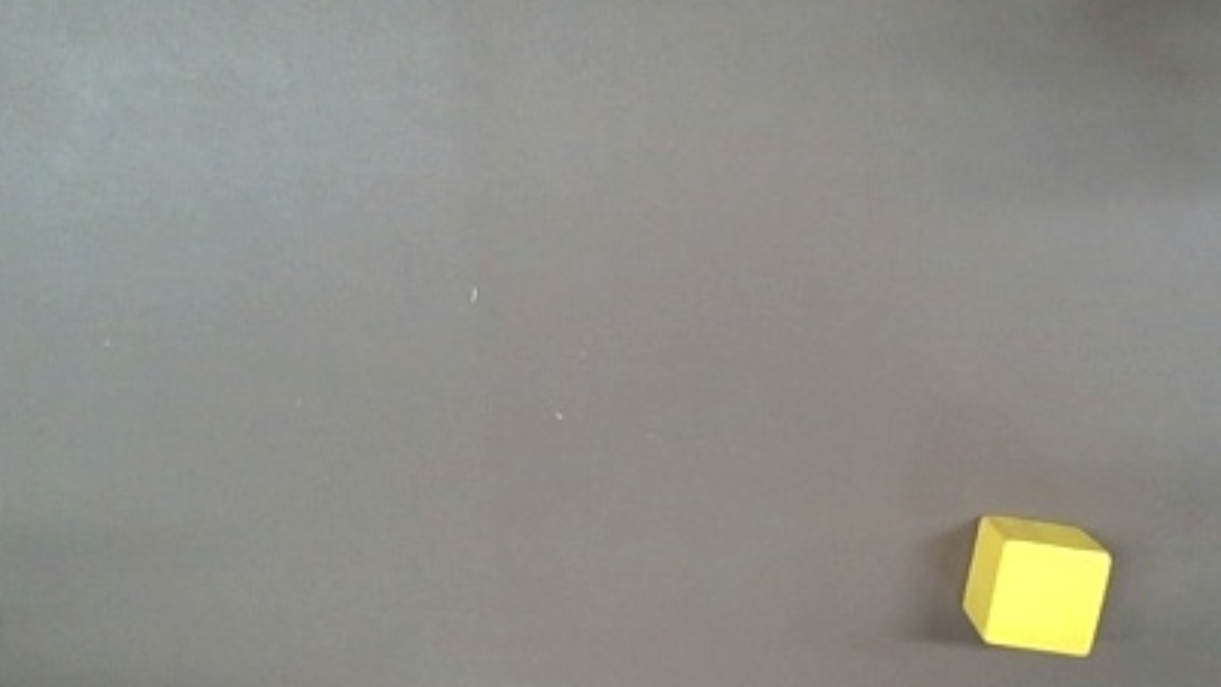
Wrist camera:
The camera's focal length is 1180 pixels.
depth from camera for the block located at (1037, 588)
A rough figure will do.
Approx. 51 cm.

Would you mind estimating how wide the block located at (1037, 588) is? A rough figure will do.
Approx. 7 cm.

